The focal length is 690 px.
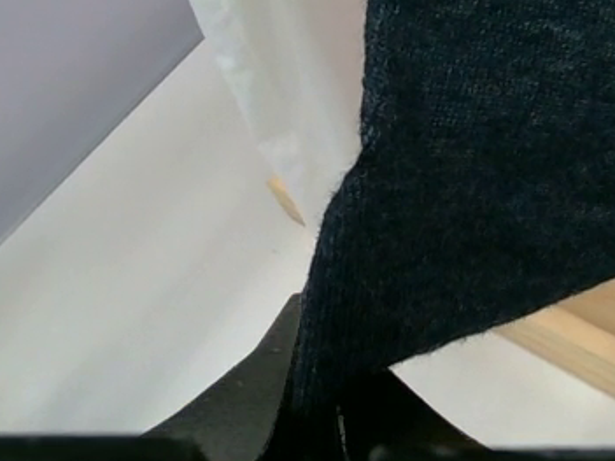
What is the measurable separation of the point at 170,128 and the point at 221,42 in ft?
1.230

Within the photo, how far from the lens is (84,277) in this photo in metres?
0.614

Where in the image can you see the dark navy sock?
(542, 120)

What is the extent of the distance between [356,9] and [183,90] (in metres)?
0.377

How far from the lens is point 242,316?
20.89 inches

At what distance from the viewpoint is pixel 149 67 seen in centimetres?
80.0

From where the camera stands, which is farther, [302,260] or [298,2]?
[302,260]

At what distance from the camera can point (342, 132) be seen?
1.207 feet

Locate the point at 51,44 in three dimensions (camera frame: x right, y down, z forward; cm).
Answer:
(-26.4, -19.2, 71.0)

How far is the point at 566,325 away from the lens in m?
0.387

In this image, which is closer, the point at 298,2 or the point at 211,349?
the point at 298,2

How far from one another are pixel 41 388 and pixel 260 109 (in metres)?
0.335

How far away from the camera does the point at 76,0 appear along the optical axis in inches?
27.88

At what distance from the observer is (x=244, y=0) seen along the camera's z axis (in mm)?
307

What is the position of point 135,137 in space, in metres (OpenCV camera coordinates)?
(-0.174, -0.095, 0.702)

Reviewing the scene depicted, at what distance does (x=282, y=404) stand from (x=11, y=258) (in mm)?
639

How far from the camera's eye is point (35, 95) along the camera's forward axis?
721 mm
